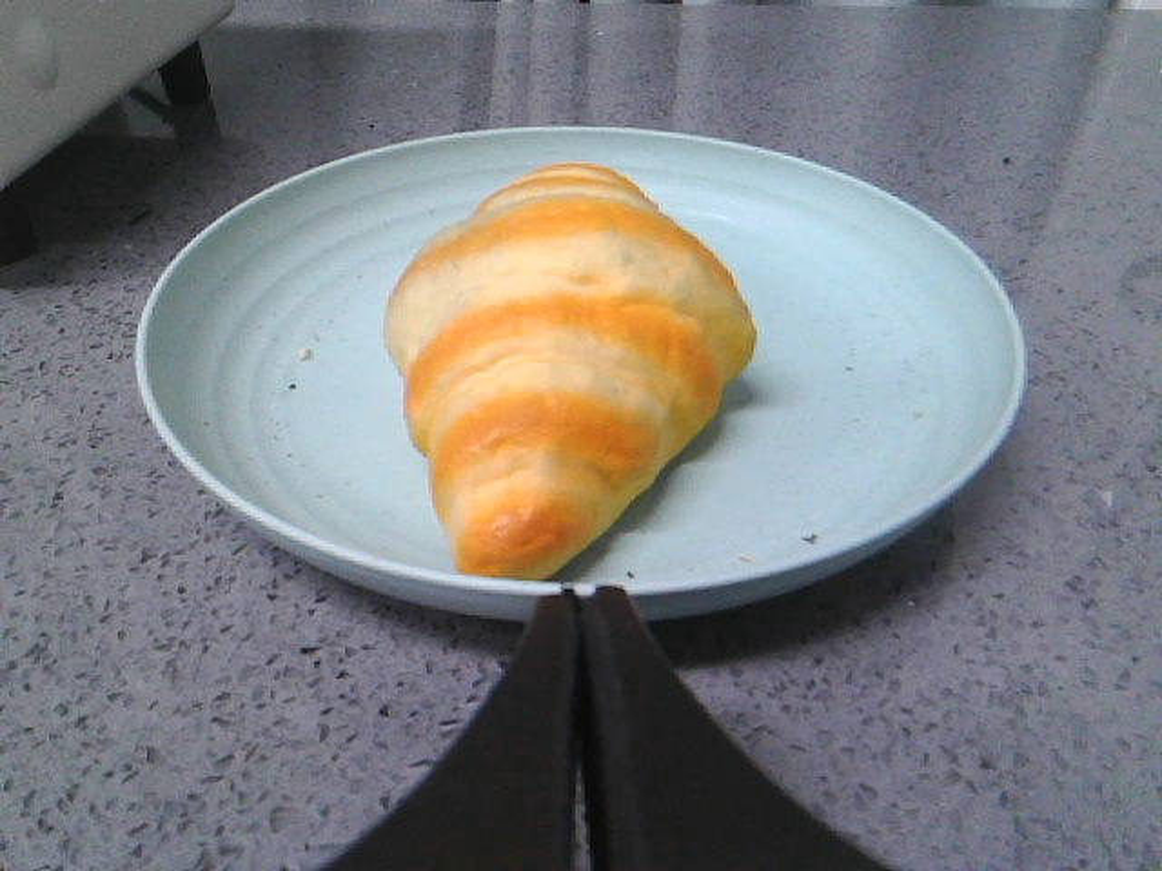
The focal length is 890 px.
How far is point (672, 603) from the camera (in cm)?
14.6
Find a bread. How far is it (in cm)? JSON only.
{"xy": [565, 354], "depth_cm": 17.5}
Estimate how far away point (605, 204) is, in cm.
19.3
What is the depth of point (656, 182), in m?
0.294
